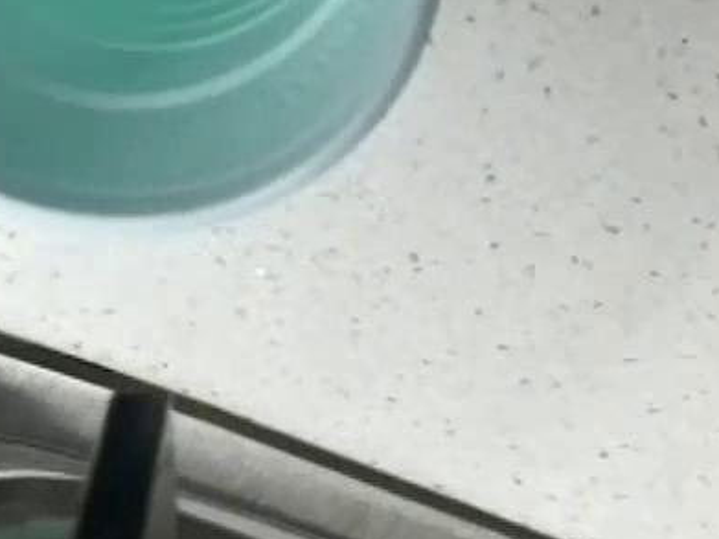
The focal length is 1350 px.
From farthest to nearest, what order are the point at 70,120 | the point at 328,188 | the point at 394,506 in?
1. the point at 394,506
2. the point at 328,188
3. the point at 70,120

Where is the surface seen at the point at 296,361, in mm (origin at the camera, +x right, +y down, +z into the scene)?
(-18, 26, 376)

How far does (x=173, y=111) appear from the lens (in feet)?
0.764

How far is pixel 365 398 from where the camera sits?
0.385 metres

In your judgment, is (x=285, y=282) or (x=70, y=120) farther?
(x=285, y=282)

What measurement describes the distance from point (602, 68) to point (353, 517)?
6.39 inches

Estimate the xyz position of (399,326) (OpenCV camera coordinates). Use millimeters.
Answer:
(11, 16, 370)

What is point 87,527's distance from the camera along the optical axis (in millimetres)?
127

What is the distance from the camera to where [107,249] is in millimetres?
352

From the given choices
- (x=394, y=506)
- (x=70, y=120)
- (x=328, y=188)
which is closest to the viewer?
(x=70, y=120)

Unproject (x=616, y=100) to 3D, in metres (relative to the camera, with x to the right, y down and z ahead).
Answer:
(0.061, -0.041, 0.330)

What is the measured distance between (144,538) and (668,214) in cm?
24.8

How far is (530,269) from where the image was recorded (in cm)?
36.0

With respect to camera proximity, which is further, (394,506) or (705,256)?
(394,506)

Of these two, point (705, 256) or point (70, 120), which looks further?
point (705, 256)

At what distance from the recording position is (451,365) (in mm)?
379

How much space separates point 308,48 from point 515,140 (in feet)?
0.388

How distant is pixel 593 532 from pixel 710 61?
0.162 meters

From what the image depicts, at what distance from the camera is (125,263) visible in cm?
35.5

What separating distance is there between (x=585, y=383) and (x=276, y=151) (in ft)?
0.628

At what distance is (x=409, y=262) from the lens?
1.171 feet

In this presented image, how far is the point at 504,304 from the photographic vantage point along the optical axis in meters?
0.366

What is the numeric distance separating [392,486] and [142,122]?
20.3cm
